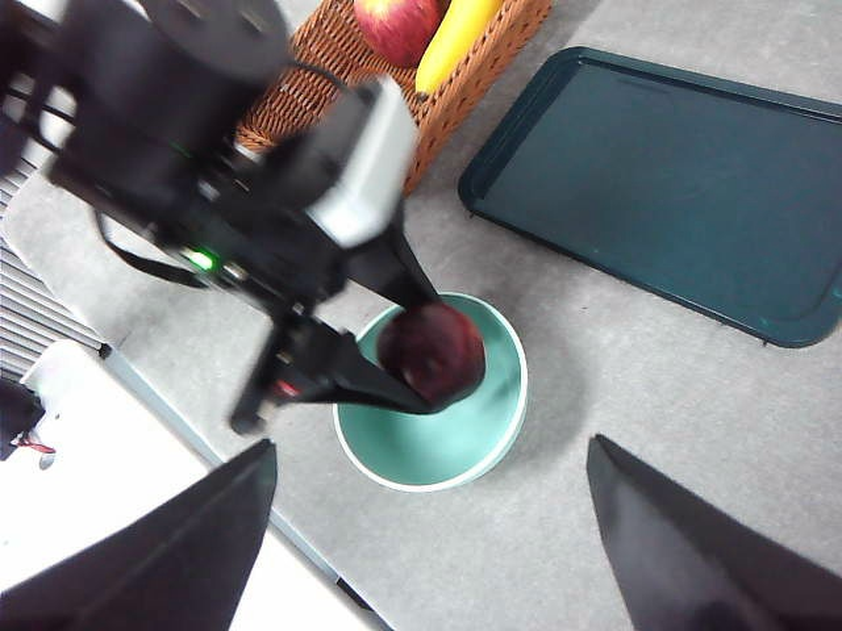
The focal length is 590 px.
The plum at (433, 352) sits 15 cm from the gripper's fingertips.
Projected onto the approach axis, the distance from the fingertips to the dark green tray at (658, 184) comes to 30 cm.
Measured left/right from the fingertips, the dark green tray at (658, 184) sits 15 cm right.
The depth of the bowl at (434, 441) is 38 cm.
